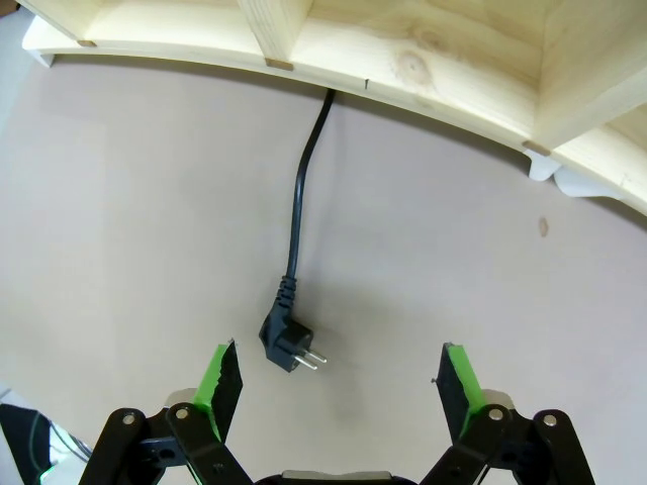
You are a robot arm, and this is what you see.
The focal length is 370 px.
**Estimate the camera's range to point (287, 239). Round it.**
approx. 11 in

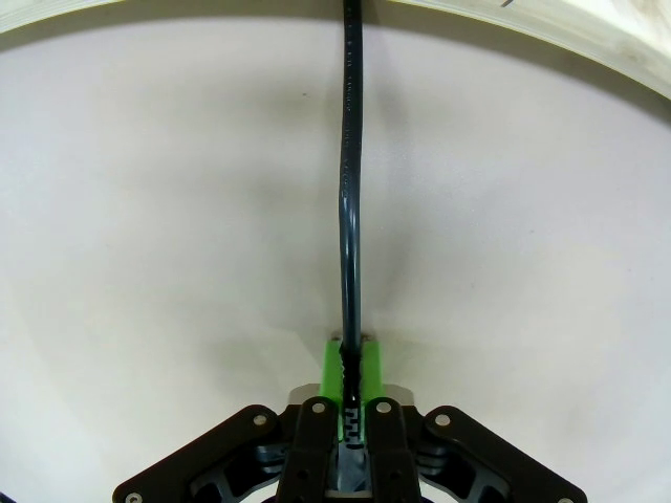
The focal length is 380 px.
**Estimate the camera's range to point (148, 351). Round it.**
approx. 6 in

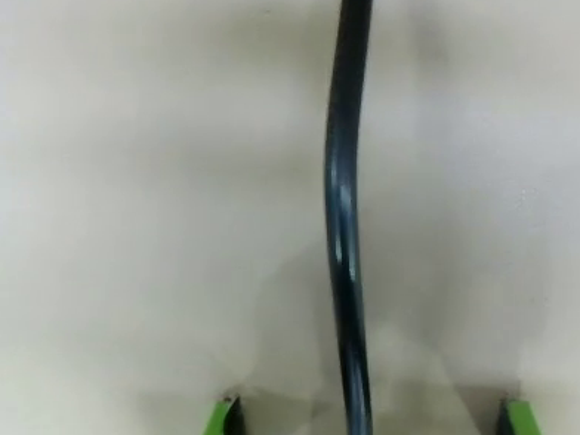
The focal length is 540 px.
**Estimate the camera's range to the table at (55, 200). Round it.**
approx. 6 in

